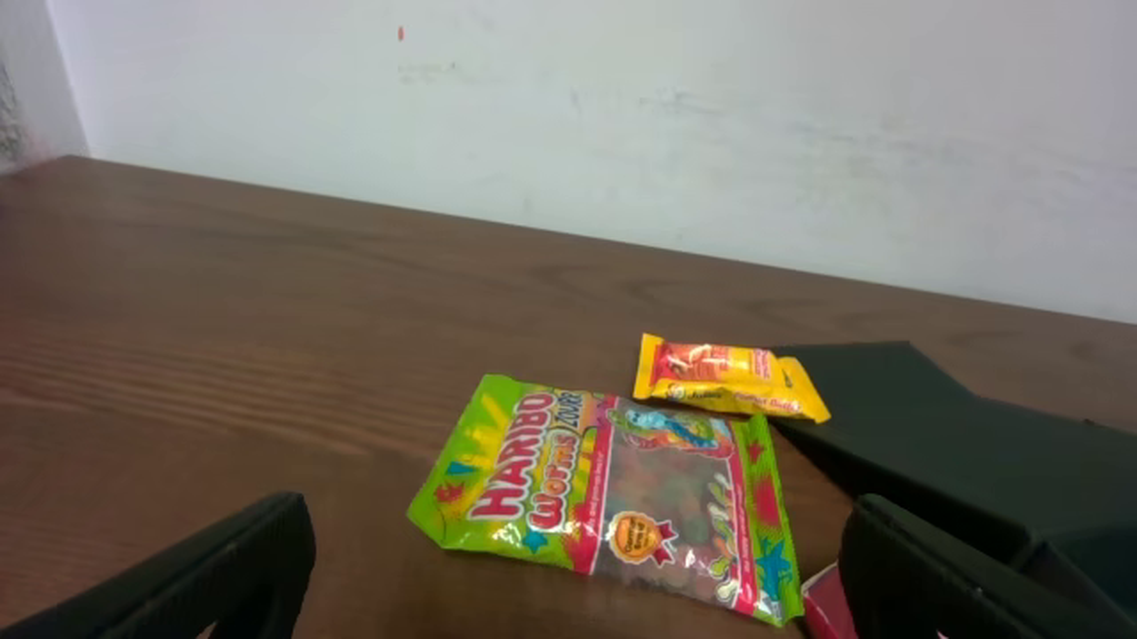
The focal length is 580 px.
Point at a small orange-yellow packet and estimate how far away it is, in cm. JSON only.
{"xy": [716, 378], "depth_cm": 37.6}
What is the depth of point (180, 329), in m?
0.388
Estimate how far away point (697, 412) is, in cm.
37.6
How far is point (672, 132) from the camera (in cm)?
55.5
